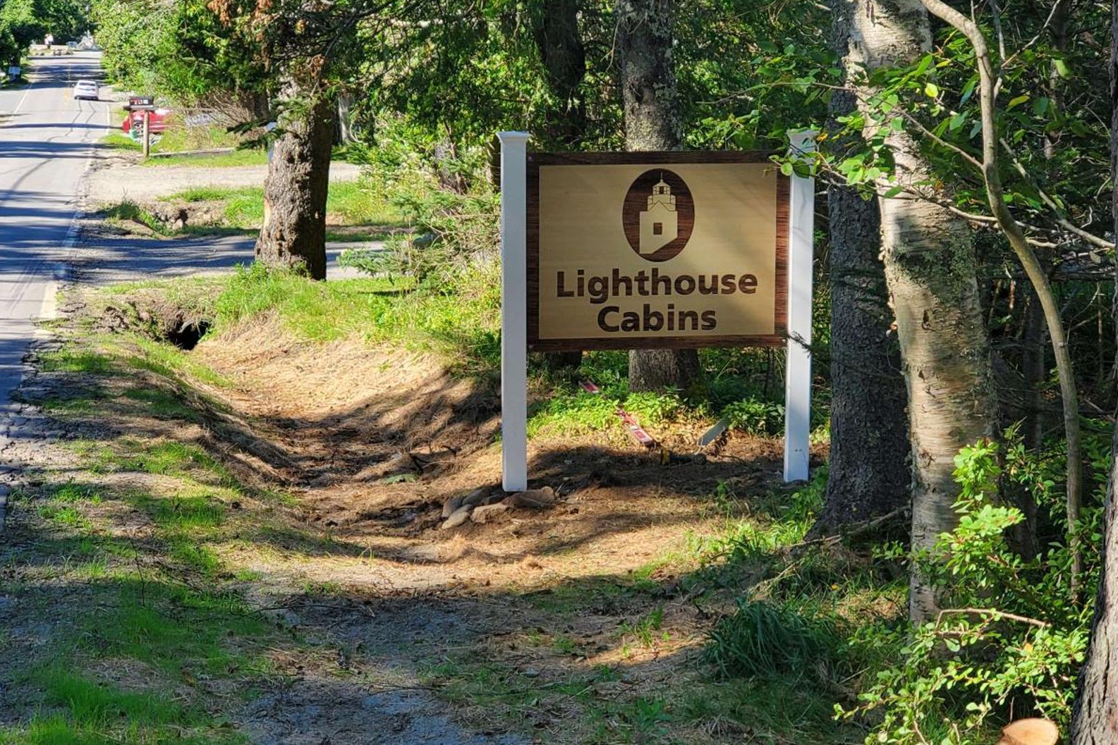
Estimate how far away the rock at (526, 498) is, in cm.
853.9
